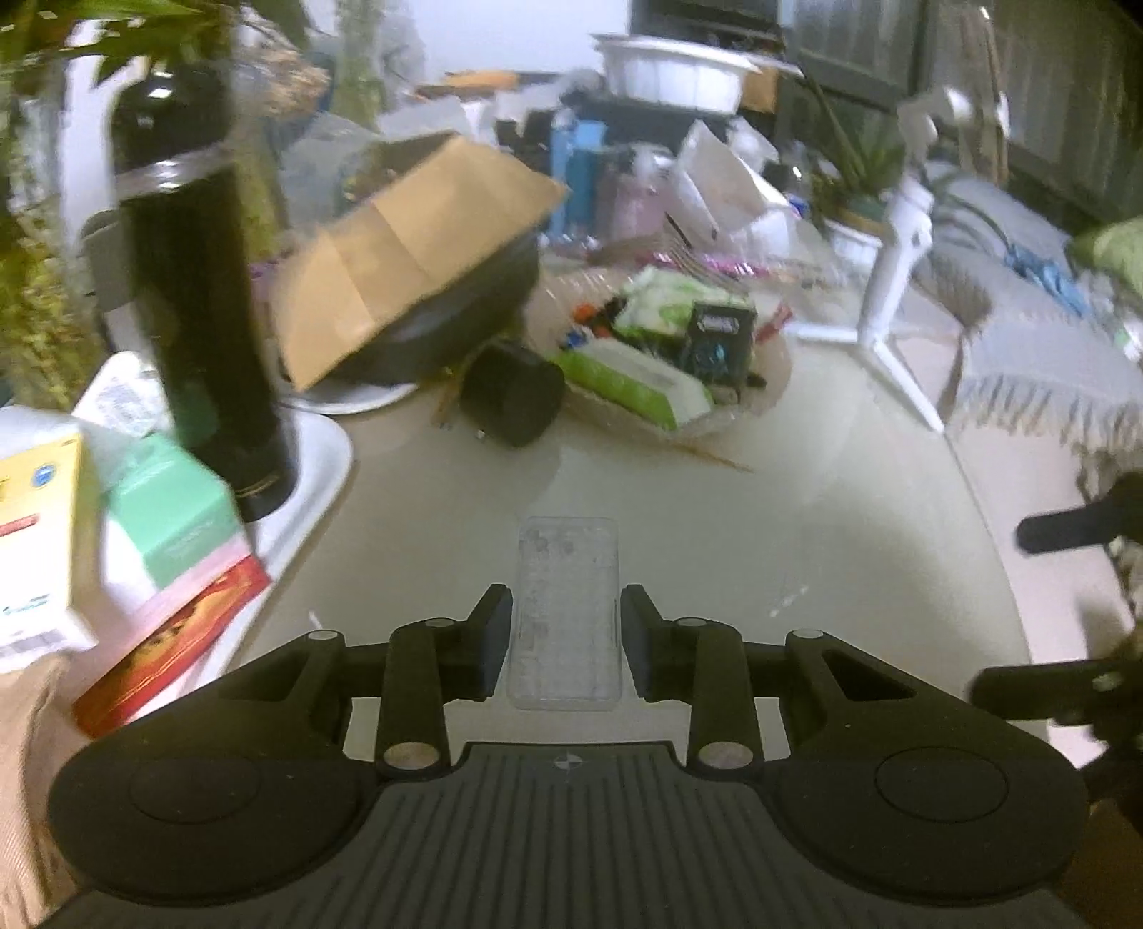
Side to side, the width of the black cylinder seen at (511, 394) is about 65mm.
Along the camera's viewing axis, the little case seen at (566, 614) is 148mm out.
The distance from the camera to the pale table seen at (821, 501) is 317mm.
